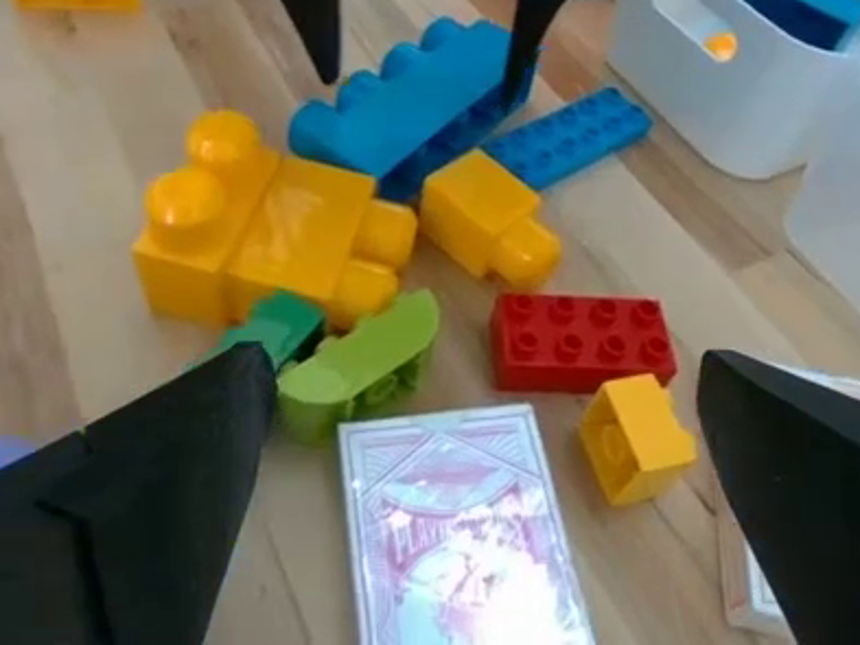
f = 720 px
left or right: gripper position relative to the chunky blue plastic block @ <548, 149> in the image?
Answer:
left
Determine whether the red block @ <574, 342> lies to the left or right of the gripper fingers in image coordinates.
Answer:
right
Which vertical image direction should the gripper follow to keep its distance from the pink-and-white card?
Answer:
up
